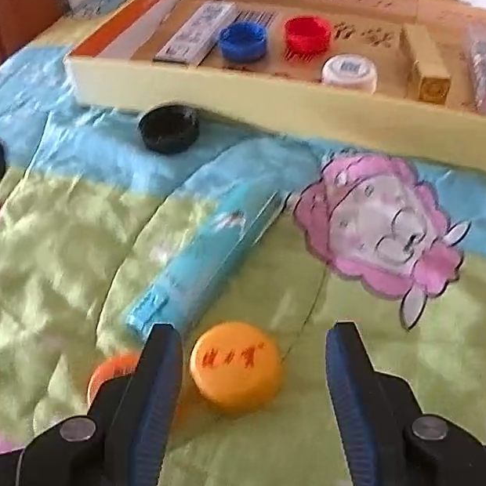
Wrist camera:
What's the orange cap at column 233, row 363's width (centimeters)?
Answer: around 2.8cm
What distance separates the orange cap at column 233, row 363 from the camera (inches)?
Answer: around 5.8in
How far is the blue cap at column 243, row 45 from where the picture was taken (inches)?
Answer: around 11.5in
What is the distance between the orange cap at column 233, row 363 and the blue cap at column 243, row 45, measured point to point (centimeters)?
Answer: around 21.2cm
